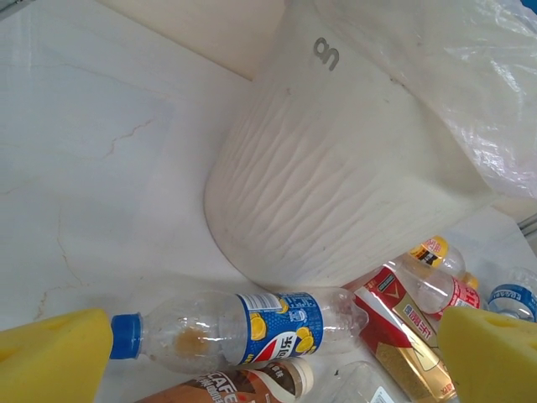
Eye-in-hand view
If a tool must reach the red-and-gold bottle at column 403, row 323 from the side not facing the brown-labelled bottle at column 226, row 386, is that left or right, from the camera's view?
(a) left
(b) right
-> (b) right
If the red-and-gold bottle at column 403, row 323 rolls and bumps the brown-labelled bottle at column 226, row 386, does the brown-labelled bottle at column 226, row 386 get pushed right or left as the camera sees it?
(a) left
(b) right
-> (a) left
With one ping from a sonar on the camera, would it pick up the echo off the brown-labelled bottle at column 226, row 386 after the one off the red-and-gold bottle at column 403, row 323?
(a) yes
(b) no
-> (b) no
